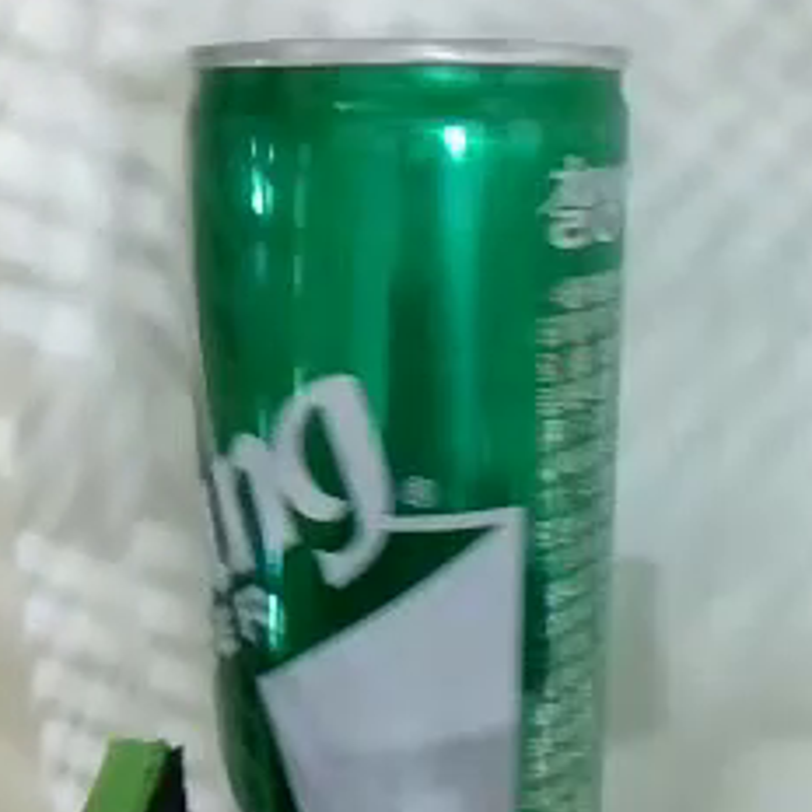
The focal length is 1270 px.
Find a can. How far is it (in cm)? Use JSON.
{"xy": [407, 201], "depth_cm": 12.7}
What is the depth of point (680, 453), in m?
0.185
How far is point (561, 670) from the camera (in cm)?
15.1
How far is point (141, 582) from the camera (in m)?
0.189
